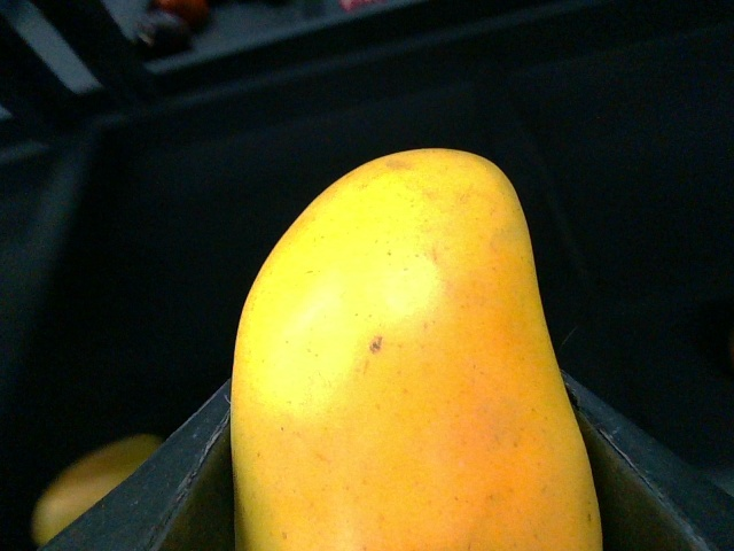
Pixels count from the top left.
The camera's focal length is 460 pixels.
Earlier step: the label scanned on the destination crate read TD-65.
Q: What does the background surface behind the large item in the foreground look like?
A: A dark, black surface
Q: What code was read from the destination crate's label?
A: TD-65
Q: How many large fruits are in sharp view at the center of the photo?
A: There is one large fruit at the center.
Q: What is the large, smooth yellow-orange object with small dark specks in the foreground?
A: A mango
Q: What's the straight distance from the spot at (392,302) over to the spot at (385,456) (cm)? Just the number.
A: 2
